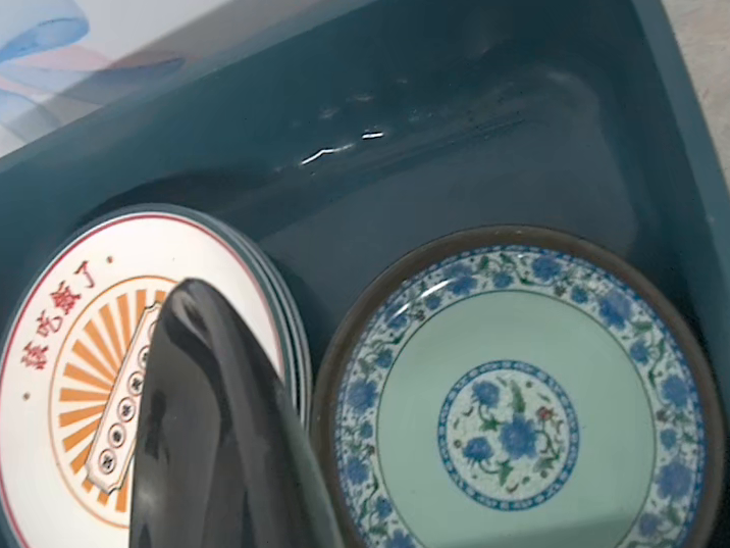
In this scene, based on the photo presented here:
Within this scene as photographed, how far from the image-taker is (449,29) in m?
0.282

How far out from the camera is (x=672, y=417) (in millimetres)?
245

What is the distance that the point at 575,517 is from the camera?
25.2cm

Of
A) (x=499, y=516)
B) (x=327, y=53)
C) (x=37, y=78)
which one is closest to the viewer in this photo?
(x=499, y=516)

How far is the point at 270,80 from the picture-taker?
292 mm

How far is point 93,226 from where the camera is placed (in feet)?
1.102

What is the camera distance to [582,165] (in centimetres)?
29.2

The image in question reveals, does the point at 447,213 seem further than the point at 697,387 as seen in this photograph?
Yes

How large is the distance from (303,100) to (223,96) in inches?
1.36

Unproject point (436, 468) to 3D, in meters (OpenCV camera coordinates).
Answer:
(0.028, 0.074, 0.274)

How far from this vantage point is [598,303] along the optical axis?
26.2 centimetres

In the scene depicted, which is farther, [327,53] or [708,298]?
[327,53]

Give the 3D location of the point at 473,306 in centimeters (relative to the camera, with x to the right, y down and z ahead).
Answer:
(4.3, 1.3, 28.1)

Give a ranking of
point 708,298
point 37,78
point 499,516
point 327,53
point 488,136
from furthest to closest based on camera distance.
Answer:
point 37,78 → point 488,136 → point 327,53 → point 499,516 → point 708,298

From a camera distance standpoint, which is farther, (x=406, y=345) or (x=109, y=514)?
(x=109, y=514)

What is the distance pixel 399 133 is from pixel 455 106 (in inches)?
1.07

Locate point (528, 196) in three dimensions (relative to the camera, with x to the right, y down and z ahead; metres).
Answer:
(0.068, -0.030, 0.298)

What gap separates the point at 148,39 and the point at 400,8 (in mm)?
167

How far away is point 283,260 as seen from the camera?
0.336 m

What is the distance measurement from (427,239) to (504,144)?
50 mm

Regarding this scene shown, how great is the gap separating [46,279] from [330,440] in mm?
174

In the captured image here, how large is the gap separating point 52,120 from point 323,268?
201 mm

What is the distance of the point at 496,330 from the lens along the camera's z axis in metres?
0.277
